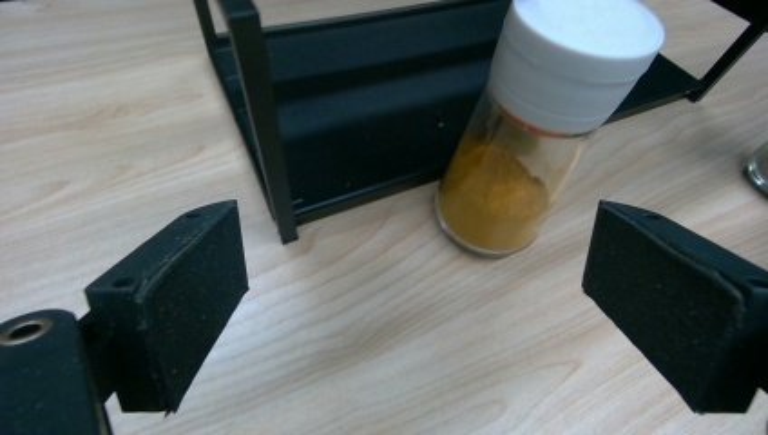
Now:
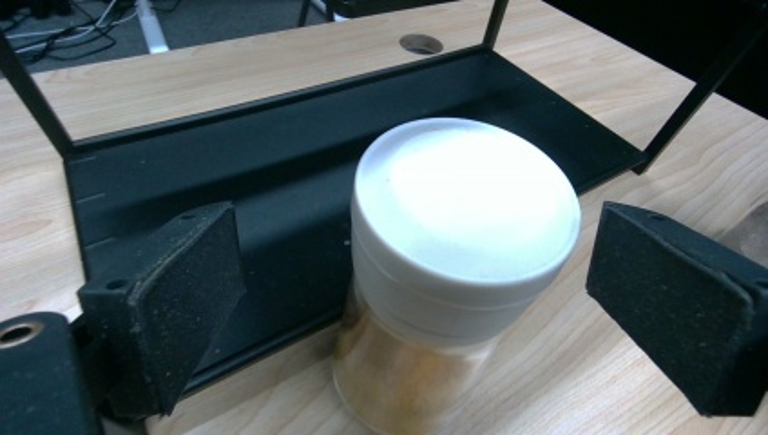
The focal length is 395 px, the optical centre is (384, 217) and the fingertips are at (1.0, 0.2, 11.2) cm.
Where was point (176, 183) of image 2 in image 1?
[299, 72]
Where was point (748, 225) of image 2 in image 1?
out of view
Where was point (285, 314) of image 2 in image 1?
[397, 167]
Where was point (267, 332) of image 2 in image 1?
[382, 176]
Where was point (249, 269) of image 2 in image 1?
[365, 135]
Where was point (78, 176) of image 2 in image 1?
[223, 61]
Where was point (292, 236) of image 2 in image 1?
[397, 116]
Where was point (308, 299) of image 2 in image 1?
[414, 159]
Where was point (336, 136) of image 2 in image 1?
[425, 48]
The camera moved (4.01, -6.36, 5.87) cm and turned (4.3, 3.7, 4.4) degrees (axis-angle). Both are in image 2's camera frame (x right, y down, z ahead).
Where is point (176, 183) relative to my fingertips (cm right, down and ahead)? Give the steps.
Same point in image 1: (299, 72)
Lens distortion: small
With the camera's turn undone = (299, 72) rotated by (-4.3, -3.7, -4.4) degrees = (265, 110)
Parallax in x = 265 − 176 = 89 px
Pixels from centre = 265 − 384 = -119 px
Depth = (focal length × move right − pixels from centre × move ahead) / parallax = (395 × 4.01 − (-119) × 5.87) / 89 = (1583.95 − (-698.53)) / 89 = 2282.48 / 89 = 25.6 cm
Right of the camera = (x − centre x) × depth / focal length = (176 − 384) × 25.6 / 395 = -13.5 cm
Down from the camera = (y − centre y) × depth / focal length = (183 − 217) × 25.6 / 395 = -2.2 cm
From the fingertips = (right, down, depth) − fingertips = (-13.5, -2.2, 25.6) − (1.0, 0.2, 11.2) = (-14.5, -2.4, 14.4) cm
Between the fingers? no
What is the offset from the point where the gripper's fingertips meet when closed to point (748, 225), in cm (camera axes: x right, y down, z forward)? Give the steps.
Same point in image 1: out of view, so can't triangulate
Depth by eye ≈ 24.3 cm
Right of the camera ≈ 22.7 cm
Down from the camera ≈ 0.5 cm
From the fingertips = (right, down, depth) − fingertips = (22.7, 0.5, 24.3) − (1.0, 0.2, 11.2) = (21.7, 0.3, 13.1) cm
Between the fingers? no
